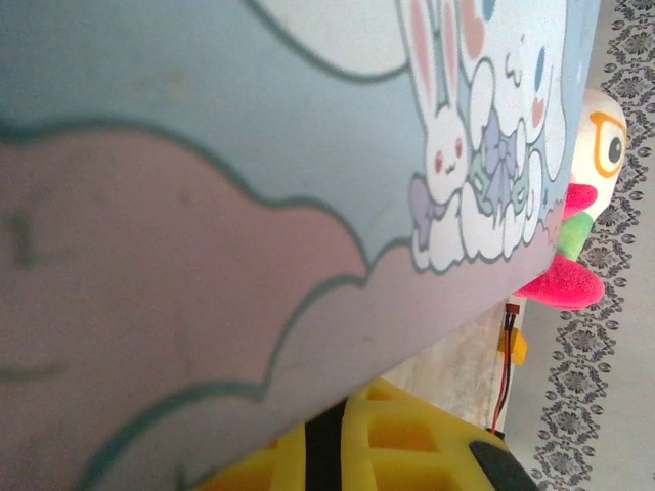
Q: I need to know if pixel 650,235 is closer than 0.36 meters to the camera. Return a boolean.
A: False
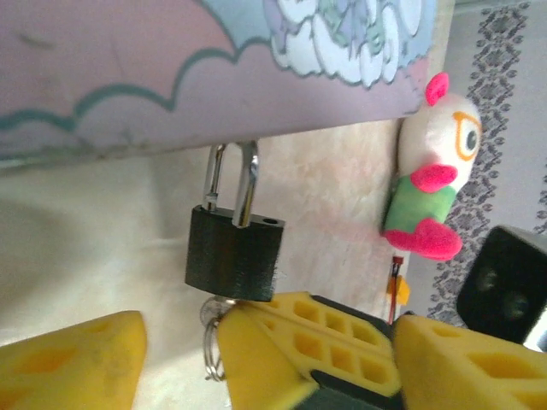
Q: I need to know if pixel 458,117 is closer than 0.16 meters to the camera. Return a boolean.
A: False
